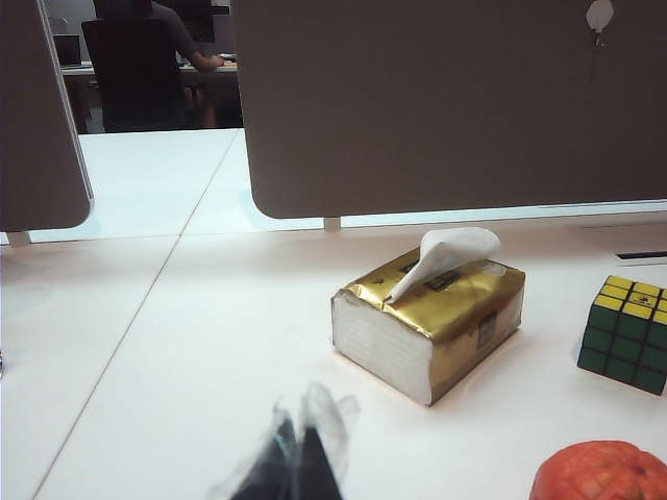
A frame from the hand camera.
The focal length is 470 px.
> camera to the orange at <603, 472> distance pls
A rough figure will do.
0.20 meters.
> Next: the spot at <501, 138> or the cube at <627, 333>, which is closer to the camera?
The cube at <627, 333>.
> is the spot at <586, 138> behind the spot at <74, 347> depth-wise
Yes.
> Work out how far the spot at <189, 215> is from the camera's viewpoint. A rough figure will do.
0.70 meters.
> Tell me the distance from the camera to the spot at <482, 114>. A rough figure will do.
0.58 meters.
